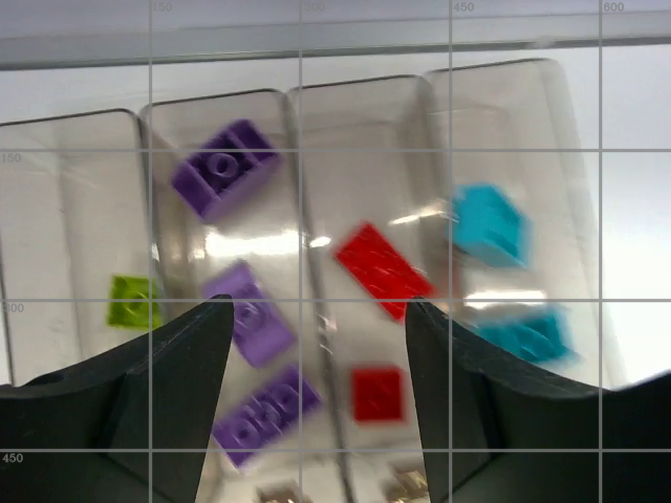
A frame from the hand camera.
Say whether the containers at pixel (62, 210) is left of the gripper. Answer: yes
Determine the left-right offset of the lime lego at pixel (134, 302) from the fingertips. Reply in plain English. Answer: 0.111 m to the left to line up with the lime lego at pixel (134, 302).
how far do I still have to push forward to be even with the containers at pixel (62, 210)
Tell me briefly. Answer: 0.110 m.
